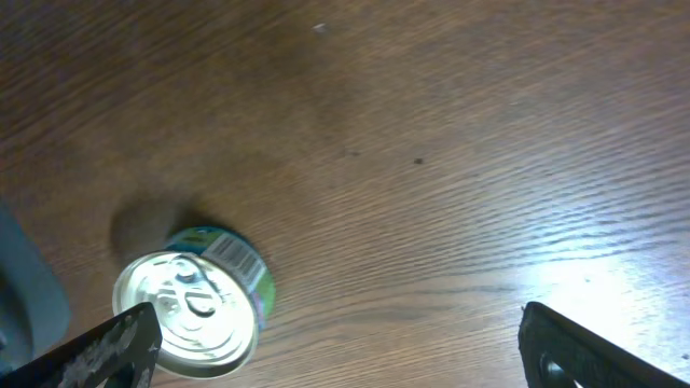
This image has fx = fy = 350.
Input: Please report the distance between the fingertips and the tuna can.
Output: Approx. 9.8 centimeters.
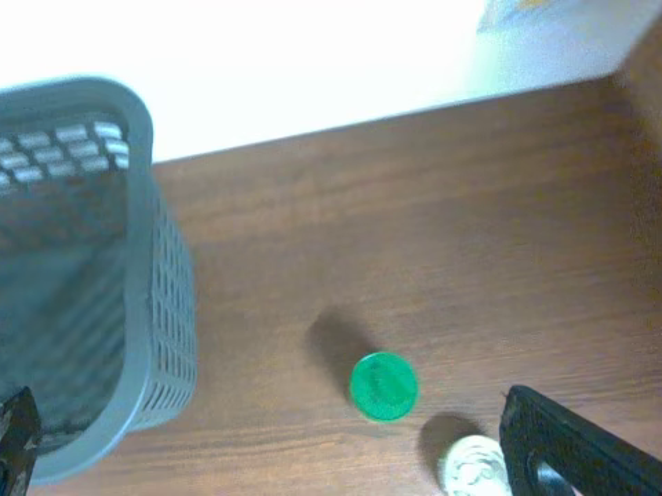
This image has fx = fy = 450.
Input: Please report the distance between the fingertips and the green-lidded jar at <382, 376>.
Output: Approx. 37.2 centimeters.
